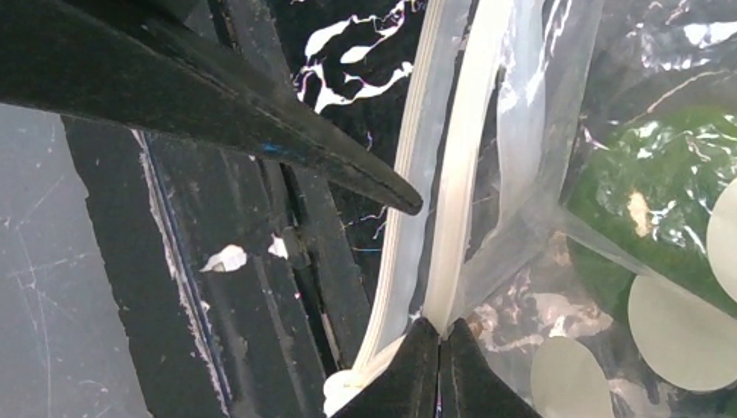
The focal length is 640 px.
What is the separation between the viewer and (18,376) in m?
0.415

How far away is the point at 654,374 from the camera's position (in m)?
0.134

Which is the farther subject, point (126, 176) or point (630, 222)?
point (126, 176)

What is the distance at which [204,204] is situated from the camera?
338mm

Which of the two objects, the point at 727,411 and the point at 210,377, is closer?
the point at 727,411

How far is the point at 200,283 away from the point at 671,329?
261 mm

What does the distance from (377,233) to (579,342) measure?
0.463 feet

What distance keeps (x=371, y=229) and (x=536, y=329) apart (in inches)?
5.16

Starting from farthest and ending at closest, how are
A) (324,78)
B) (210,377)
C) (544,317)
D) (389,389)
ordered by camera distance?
(210,377) → (324,78) → (544,317) → (389,389)

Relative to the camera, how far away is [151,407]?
0.354 metres

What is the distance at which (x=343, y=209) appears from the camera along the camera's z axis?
294mm

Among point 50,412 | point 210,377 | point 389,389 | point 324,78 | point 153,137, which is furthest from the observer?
point 50,412

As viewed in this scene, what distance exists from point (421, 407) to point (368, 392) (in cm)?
1.1

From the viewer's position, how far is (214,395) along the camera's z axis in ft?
1.090

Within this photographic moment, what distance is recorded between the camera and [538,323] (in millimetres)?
163

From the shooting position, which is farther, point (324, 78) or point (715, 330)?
point (324, 78)

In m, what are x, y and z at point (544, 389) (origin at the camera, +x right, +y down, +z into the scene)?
(0.046, 0.047, 0.158)

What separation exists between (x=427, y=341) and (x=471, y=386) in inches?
1.06

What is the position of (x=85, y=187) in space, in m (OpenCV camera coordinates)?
(-0.157, -0.011, 0.379)

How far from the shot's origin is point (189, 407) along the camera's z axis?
1.117ft

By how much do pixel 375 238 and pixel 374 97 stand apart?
62 millimetres

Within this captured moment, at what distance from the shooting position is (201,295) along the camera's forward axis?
1.111ft

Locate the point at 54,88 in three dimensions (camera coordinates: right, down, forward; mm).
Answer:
(-49, -19, 109)
